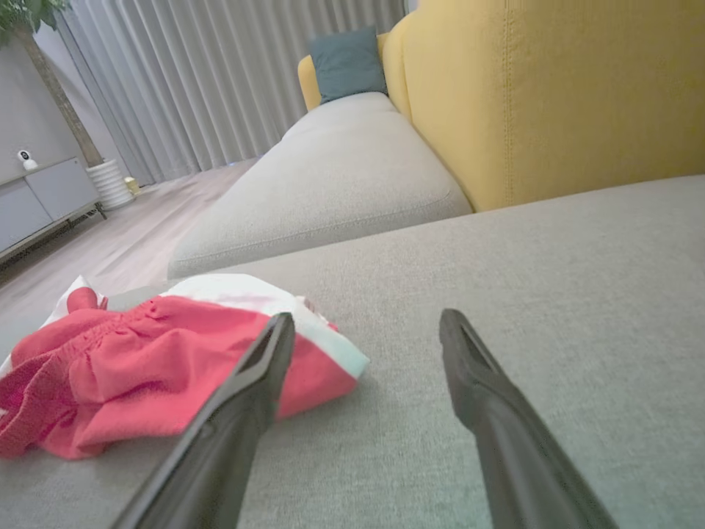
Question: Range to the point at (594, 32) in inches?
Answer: 16.3

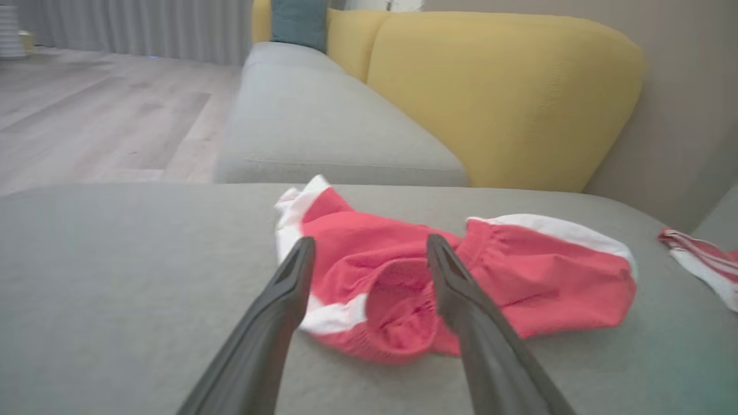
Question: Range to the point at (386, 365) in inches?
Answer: 7.4

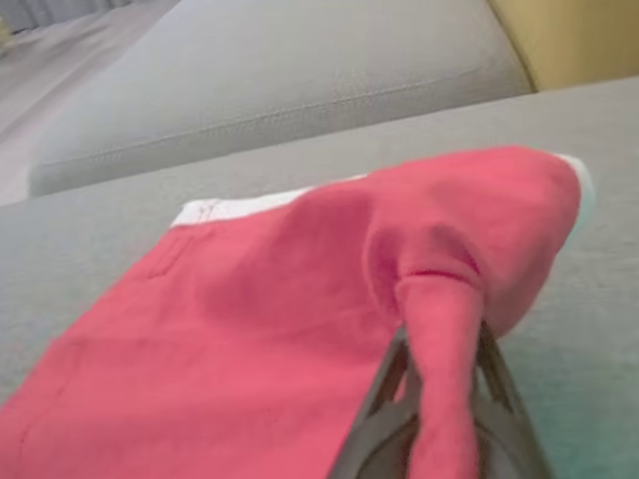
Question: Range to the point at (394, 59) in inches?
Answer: 21.6

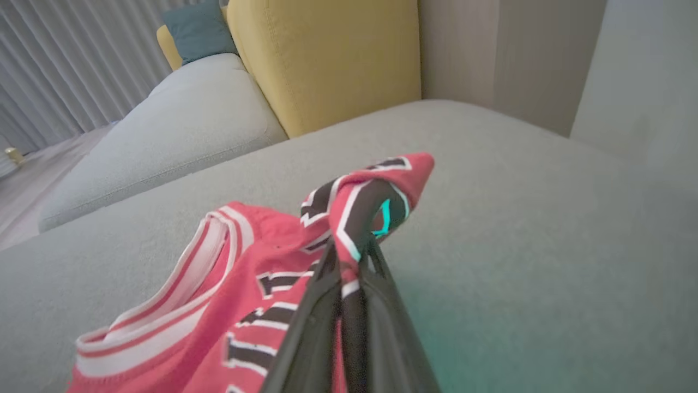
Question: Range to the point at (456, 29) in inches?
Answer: 18.2

